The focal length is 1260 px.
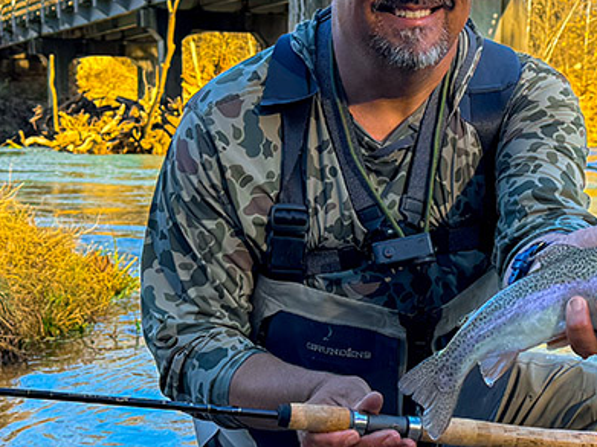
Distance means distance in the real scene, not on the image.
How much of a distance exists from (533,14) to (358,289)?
1993 inches

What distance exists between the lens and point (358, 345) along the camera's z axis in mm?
3451

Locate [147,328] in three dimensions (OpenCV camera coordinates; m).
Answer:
(-0.42, 0.29, 3.53)

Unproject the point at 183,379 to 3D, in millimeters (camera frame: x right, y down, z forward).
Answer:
(-304, 418, 3391)

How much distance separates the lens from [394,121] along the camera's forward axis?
3.65 m

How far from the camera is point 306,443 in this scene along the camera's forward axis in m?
3.05

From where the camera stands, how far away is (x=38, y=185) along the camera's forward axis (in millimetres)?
22720

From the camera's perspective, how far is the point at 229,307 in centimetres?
355

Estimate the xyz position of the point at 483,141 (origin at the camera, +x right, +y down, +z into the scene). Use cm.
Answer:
(55, -24, 370)

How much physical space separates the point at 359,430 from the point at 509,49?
4.95 ft

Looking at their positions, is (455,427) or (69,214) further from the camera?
(69,214)

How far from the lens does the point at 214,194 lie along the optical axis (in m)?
3.56

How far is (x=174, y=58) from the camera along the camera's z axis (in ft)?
152

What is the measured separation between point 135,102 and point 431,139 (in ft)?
125

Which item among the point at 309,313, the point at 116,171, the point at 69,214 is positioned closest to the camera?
the point at 309,313

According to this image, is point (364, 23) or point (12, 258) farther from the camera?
point (12, 258)

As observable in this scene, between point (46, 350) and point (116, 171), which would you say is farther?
point (116, 171)

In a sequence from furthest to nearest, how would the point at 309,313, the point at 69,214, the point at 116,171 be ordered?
the point at 116,171, the point at 69,214, the point at 309,313

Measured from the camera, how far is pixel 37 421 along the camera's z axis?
6599 millimetres

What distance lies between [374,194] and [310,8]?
27.7m

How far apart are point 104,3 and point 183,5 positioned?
5.93 meters

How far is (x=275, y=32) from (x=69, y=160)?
39.1 feet

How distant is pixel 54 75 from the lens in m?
54.4
